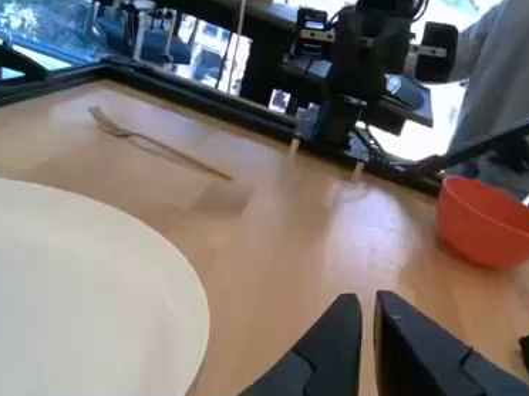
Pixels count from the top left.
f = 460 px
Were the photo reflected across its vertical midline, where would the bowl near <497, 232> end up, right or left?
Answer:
left
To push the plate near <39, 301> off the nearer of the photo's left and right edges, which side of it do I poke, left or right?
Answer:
right
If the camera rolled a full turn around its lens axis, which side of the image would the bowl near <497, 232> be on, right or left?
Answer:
right
